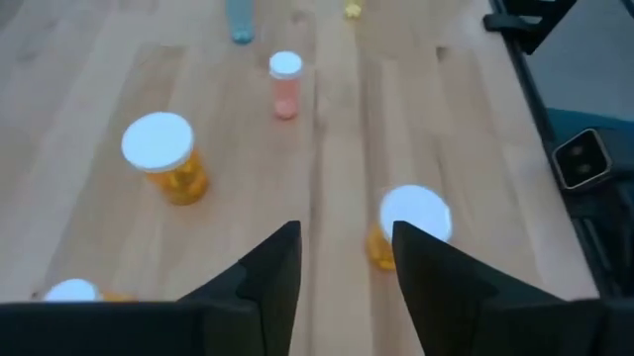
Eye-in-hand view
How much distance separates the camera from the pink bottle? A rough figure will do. 10 inches
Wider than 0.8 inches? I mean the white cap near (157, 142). yes
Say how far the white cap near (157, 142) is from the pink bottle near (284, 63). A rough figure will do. 5 inches
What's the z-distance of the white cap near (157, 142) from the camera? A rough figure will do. 8 inches
